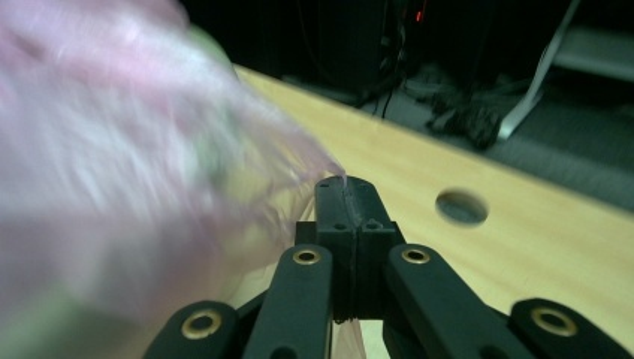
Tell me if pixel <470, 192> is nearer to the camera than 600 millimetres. Yes.
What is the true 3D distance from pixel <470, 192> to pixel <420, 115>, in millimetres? Estimated: 1352 millimetres.
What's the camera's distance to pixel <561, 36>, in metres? Roughly 1.372 metres.
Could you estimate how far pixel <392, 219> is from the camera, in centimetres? Depth: 31.3 centimetres.
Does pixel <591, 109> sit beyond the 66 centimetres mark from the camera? Yes.
